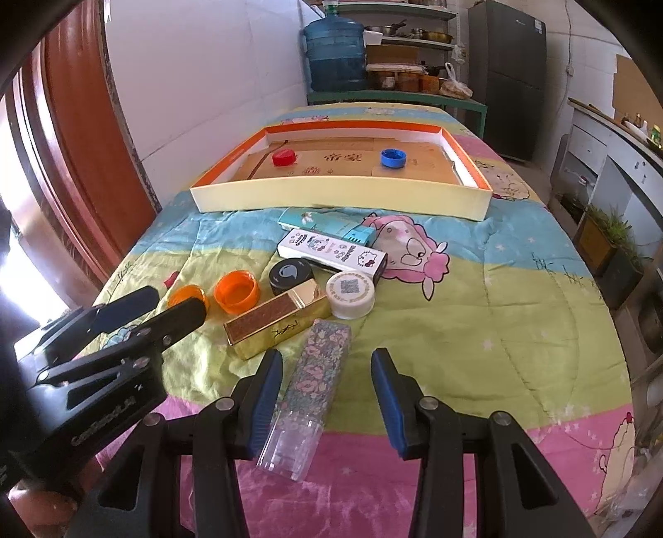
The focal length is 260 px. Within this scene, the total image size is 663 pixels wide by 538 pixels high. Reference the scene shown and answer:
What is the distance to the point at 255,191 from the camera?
222 mm

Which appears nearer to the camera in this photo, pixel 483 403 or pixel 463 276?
pixel 483 403

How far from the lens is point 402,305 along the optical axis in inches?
5.98

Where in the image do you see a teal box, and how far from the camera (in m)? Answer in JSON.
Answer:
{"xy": [327, 226], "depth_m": 0.194}

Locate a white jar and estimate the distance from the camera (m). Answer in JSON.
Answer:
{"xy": [351, 294], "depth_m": 0.147}

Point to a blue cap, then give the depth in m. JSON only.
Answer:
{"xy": [393, 158], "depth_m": 0.280}

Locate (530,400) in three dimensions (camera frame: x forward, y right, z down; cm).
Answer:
(10.0, 11.5, 6.4)

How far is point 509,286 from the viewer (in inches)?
6.03

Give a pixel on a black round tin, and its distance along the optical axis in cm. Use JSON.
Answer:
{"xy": [291, 275], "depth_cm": 16.2}

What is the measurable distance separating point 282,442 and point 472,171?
0.289 m

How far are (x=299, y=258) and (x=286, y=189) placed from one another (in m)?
0.079

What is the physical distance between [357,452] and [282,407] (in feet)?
0.138

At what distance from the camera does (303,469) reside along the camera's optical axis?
3.54 inches

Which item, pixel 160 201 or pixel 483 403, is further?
pixel 160 201

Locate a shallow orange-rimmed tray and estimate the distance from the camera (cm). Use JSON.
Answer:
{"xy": [340, 199], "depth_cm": 21.7}

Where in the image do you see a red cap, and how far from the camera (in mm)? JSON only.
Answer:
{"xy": [284, 157], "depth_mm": 286}

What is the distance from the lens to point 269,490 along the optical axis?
0.090m

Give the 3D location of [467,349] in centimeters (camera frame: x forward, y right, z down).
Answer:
(12.8, 7.9, 3.5)

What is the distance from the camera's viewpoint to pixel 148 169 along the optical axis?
9.66 inches

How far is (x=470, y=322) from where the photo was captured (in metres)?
0.139

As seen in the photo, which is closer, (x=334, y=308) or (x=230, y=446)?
(x=230, y=446)

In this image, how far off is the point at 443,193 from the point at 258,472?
0.236 m

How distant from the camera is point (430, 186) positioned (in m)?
0.189
